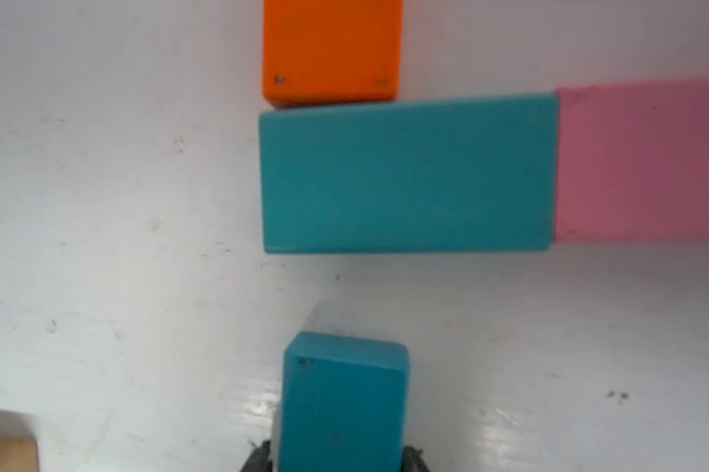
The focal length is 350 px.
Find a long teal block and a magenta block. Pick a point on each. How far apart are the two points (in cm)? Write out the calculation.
Long teal block: pixel (433, 175), depth ≈ 7.1 cm
Magenta block: pixel (689, 160), depth ≈ 6.5 cm
Difference in the image plane ≈ 4.5 cm
Depth difference = 7.1 − 6.5 = 0.6 cm
Total distance = √(difference in the image plane² + depth difference²) = √(4.5² + 0.6²) = 4.5 cm
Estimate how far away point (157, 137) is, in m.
0.09
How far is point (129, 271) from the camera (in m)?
0.10
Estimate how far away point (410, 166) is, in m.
0.07
